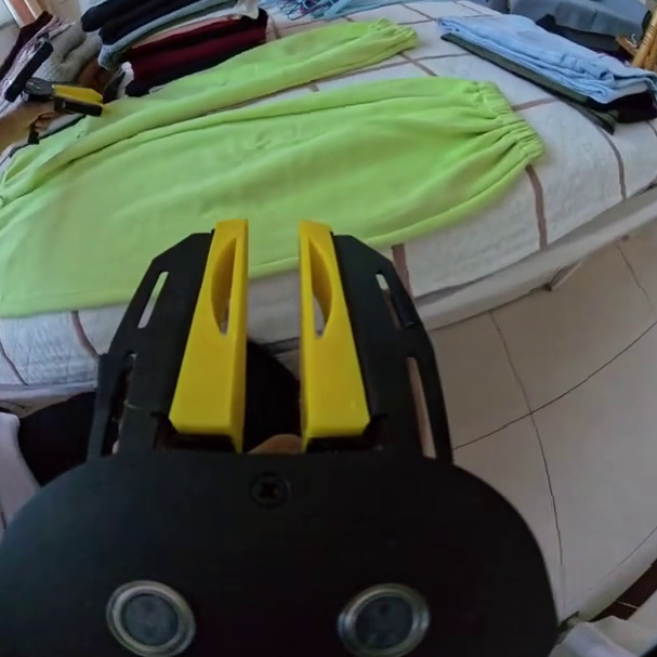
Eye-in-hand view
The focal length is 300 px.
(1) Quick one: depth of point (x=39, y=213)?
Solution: Approximately 34.0 cm.
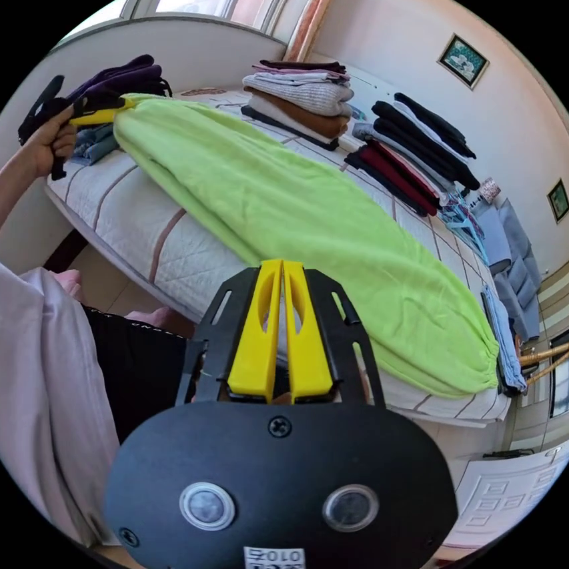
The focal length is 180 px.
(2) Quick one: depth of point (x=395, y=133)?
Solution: Approximately 40.5 cm.
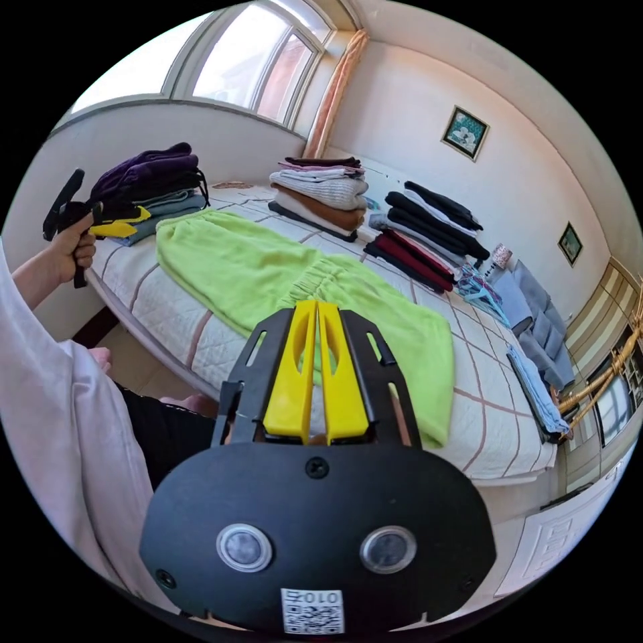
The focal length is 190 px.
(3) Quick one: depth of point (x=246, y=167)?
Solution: Approximately 112.4 cm.
